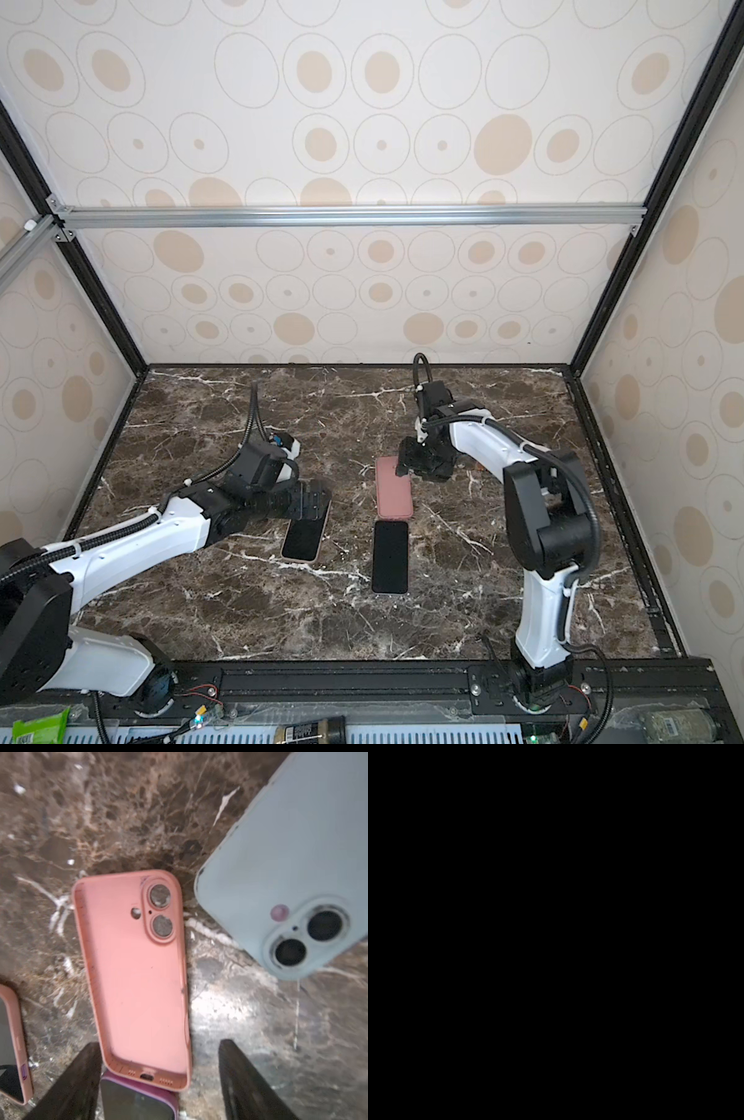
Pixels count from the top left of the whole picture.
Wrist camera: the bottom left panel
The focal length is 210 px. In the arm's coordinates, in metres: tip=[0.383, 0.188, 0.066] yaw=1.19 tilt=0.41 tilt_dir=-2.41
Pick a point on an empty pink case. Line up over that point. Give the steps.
Empty pink case: pixel (136, 975)
Spot straight below the gripper: (183, 996)
Gap right in the picture: about -0.034 m
Gap up in the picture: about 0.007 m
Picture right, in the arm's axes = (cos(yaw), sin(yaw)) = (cos(1.19), sin(1.19)) = (0.372, 0.928)
Picture up, in the arm's axes = (-sin(yaw), cos(yaw)) = (-0.928, 0.372)
Move = gap right * picture right + gap up * picture up = -0.034 * (0.372, 0.928) + 0.007 * (-0.928, 0.372) = (-0.019, -0.029) m
New position = tip + move = (0.383, 0.188) + (-0.019, -0.029) = (0.364, 0.159) m
Distance to move = sqrt((-0.019)^2 + (-0.029)^2) = 0.035 m
Lined up already (within 0.02 m)? 0.035 >= 0.02, so no
